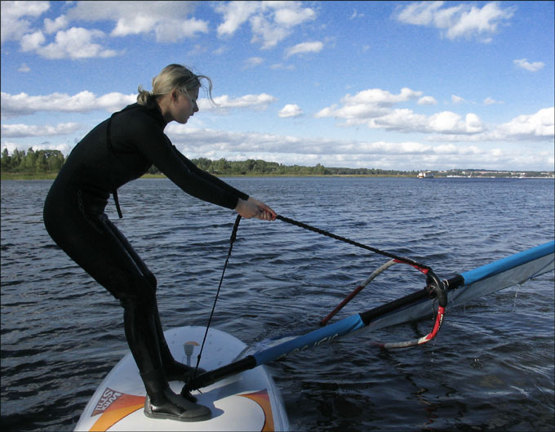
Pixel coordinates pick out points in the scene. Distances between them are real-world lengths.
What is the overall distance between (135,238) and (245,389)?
523 inches

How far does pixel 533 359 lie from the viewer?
571 cm

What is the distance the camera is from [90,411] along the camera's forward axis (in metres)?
3.37

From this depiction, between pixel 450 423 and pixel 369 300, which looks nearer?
pixel 450 423

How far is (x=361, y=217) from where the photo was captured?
79.8ft

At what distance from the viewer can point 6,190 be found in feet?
197

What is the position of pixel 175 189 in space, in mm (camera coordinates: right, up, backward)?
(-17097, 4394, -71938)

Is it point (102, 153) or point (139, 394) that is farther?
point (139, 394)

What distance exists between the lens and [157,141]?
110 inches

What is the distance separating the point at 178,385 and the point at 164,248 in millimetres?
10841

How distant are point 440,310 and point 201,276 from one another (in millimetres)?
6783

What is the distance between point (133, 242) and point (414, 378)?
39.2 ft

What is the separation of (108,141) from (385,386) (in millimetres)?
4109

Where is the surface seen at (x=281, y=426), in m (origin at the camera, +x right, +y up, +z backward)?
(0.04, -1.68, -3.42)

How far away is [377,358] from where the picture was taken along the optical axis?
18.9ft

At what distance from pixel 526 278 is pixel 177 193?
56.4 meters

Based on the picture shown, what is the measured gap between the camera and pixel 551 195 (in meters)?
60.4

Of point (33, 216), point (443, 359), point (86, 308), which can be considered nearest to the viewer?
point (443, 359)

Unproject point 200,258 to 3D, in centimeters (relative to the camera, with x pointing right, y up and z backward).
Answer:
(-225, -124, -1248)

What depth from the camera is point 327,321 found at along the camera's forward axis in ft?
22.5

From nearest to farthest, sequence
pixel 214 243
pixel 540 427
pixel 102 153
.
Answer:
pixel 102 153 < pixel 540 427 < pixel 214 243

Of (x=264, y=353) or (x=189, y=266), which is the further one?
(x=189, y=266)

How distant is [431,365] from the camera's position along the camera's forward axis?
5582 millimetres
